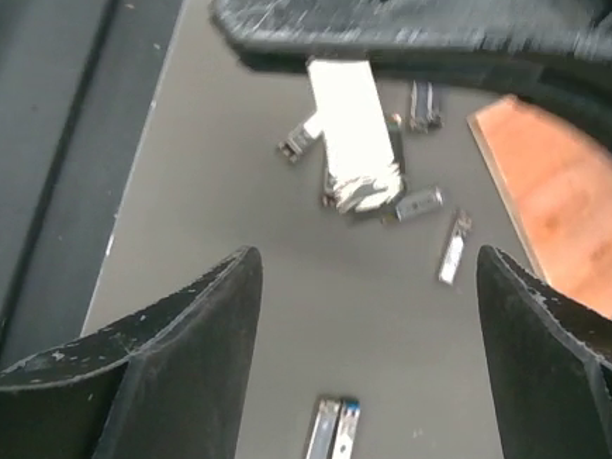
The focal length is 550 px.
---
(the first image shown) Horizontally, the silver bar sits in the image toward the right.
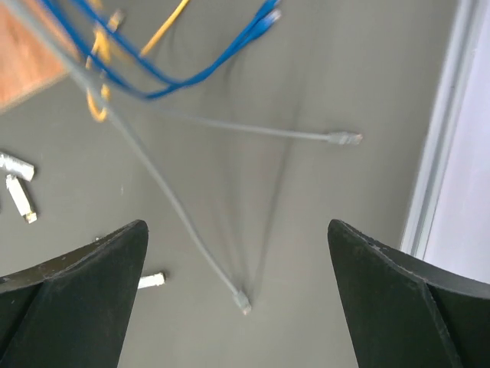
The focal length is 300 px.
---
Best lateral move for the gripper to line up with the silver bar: left.
